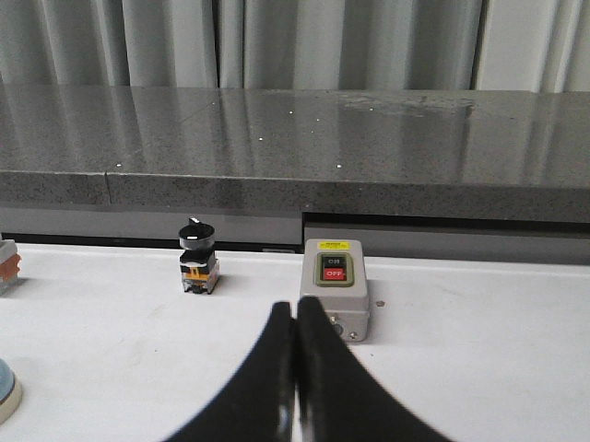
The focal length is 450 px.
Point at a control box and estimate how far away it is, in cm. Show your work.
Pixel: (333, 276)
Endpoints: (300, 290), (367, 290)
Span in pixels = 367 − 300 = 67 px
Physical span ≈ 5.6 cm
Depth = focal length × physical span / span in pixels = 450 × 5.6 / 67 = 37.6 cm
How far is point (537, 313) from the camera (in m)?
0.430
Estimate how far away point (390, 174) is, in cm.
50.8
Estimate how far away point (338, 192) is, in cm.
49.2
